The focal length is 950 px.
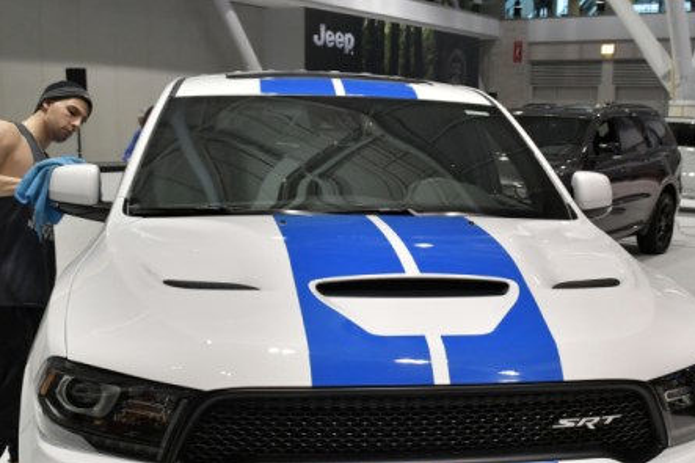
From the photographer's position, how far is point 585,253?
8.06 ft

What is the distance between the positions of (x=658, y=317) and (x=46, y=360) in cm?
131

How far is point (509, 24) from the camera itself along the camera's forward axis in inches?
1204

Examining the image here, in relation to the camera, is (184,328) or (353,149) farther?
(353,149)

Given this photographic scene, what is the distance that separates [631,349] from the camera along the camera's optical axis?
1919mm

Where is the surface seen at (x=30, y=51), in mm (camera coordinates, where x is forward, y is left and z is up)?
(18648, 5954, 3360)

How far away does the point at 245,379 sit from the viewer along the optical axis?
1745 millimetres

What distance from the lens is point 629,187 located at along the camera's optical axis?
9053mm

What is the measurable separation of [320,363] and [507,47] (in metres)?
29.9

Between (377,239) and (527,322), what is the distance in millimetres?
534

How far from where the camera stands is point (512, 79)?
30.6 m

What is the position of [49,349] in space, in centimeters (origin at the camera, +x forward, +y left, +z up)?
(196, 61, -24)

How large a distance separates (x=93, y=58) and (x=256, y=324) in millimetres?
19115

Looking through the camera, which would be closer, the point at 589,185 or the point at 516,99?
the point at 589,185

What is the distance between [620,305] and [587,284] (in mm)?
125

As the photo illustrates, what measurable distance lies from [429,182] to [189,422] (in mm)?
1455

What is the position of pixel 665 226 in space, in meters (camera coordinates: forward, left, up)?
(10.12, -3.42, 0.05)

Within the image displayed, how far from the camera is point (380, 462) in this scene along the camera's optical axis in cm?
174

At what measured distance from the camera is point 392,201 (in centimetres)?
288

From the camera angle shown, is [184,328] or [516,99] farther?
[516,99]

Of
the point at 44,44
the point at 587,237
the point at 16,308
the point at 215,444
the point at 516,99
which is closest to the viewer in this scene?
the point at 215,444

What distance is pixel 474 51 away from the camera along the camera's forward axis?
30.2 m

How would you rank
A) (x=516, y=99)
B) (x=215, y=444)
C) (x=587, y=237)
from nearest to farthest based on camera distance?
(x=215, y=444) < (x=587, y=237) < (x=516, y=99)
